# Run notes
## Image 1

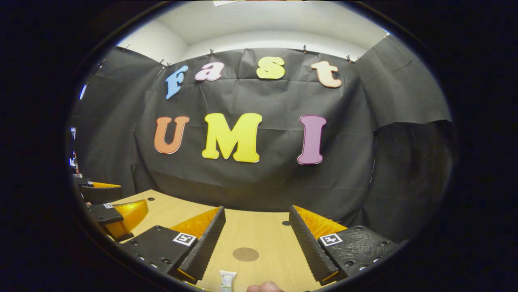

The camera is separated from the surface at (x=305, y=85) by 72.2 cm.
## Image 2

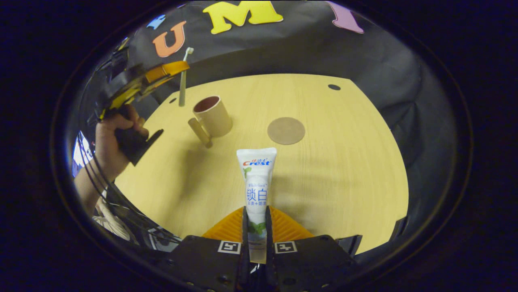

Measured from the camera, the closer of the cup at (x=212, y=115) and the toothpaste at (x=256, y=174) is the toothpaste.
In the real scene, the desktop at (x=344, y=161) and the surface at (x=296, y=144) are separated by 11.4 cm, point to point.
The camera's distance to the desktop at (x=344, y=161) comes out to 22.9 cm.
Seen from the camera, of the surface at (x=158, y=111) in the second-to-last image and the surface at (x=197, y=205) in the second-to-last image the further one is the surface at (x=158, y=111) in the second-to-last image.
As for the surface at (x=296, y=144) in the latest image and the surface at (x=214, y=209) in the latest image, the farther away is the surface at (x=296, y=144) in the latest image.
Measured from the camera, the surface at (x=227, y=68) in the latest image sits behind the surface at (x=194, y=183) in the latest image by 27.5 cm.
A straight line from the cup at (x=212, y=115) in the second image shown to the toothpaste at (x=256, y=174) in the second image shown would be 20.2 cm long.
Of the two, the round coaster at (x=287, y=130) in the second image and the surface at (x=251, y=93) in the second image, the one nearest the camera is the round coaster at (x=287, y=130) in the second image.
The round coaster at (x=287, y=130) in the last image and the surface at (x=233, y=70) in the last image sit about 51.2 cm from each other.
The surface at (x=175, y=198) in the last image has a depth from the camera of 23.4 cm.
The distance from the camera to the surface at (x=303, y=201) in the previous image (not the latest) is 68.7 cm.
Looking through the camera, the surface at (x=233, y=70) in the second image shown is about 54.0 cm away.
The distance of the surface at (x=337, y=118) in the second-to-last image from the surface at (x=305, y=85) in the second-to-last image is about 31.5 cm.
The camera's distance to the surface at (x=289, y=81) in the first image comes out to 73.4 cm.
